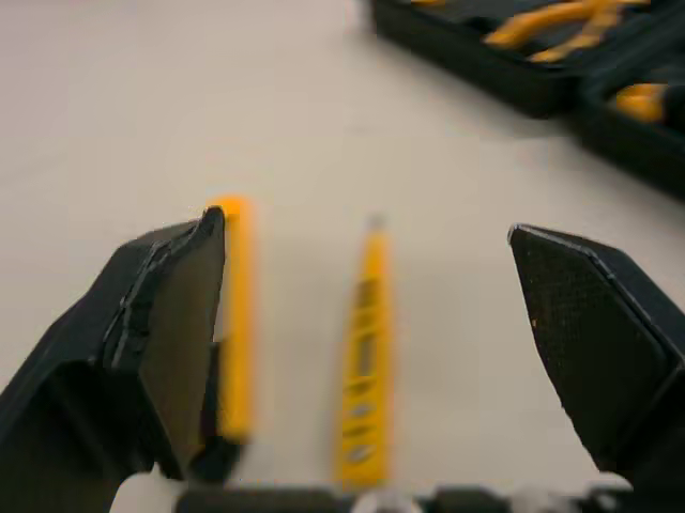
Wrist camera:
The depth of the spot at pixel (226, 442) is 5.9 inches.
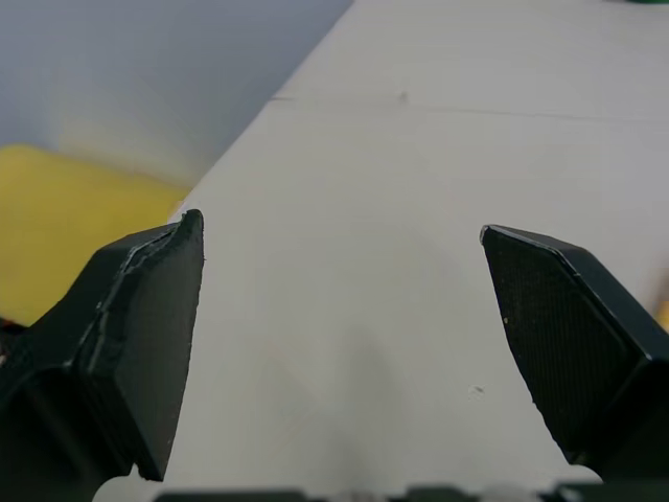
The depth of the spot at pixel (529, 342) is 3.2 inches.
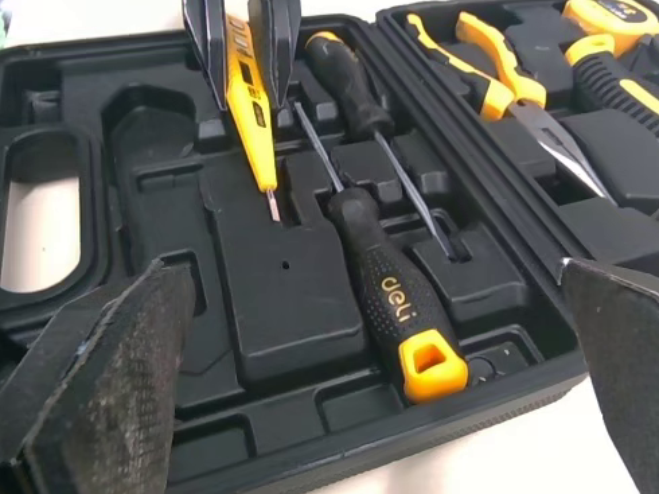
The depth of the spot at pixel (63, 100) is 9.3 inches.
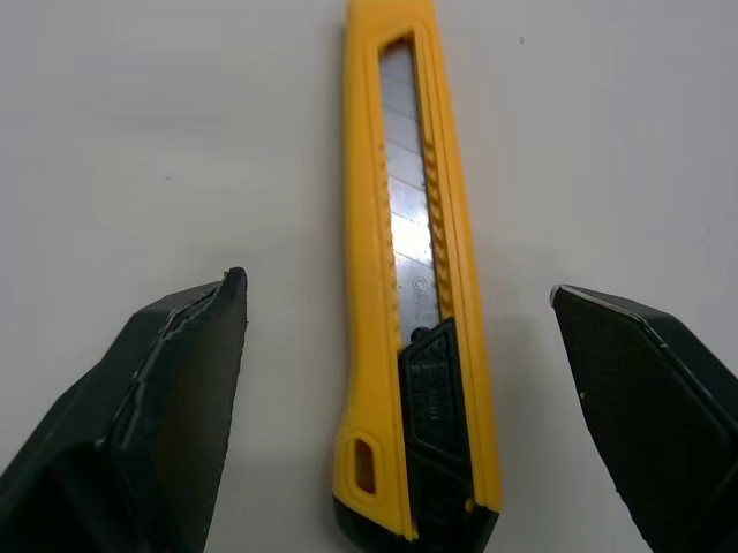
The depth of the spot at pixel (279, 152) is 4.7 inches.
